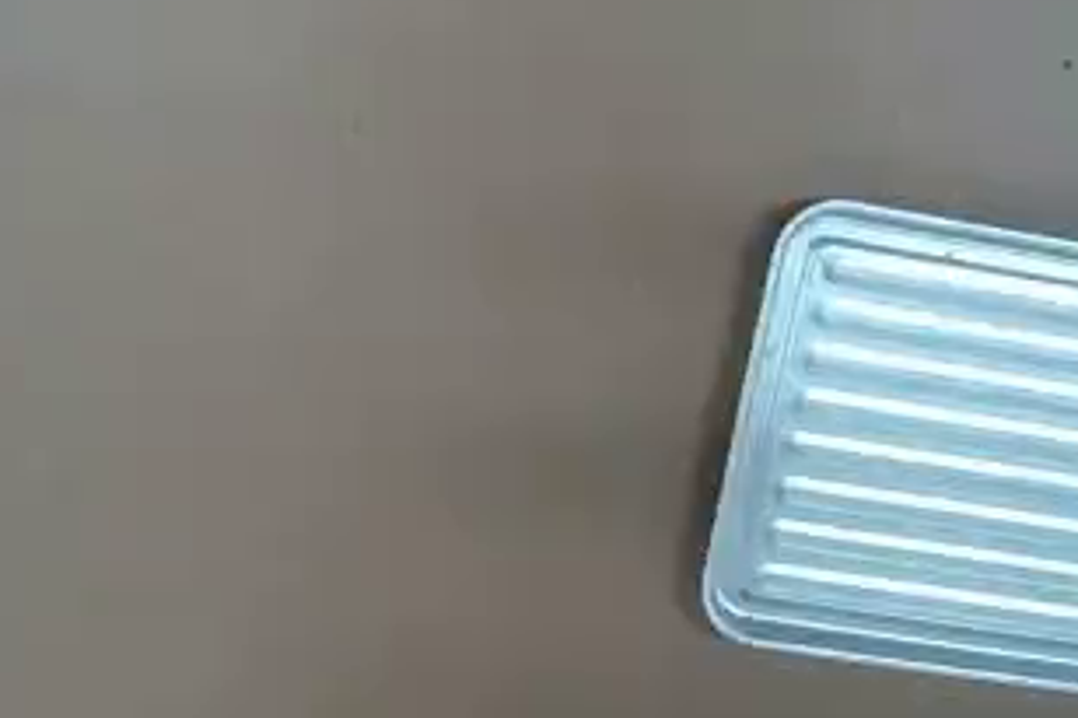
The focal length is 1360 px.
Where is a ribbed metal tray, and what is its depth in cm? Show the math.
Pixel: (1013, 457)
Opposite edges: (979, 673), (1057, 243)
Span in pixels = sqrt((1057 - 979)^2 + (673 - 243)^2) = 437 px
Actual span: about 19.7 cm
Depth = focal length * actual span / span in pixels = 1360 * 19.7 / 437 = 61.3 cm
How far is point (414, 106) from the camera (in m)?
0.56
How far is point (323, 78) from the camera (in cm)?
55.2
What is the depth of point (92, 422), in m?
0.57
